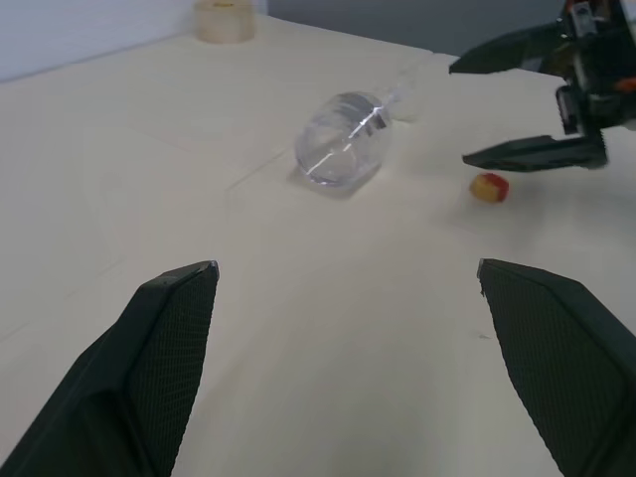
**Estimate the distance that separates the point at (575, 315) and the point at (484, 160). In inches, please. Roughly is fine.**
The distance is about 9 in.

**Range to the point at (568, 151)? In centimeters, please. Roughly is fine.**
25 cm from the camera.

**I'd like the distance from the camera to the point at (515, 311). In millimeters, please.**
85 mm from the camera.

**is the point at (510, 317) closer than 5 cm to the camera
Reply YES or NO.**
NO

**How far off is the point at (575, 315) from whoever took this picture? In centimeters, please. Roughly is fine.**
Roughly 7 cm from the viewpoint.

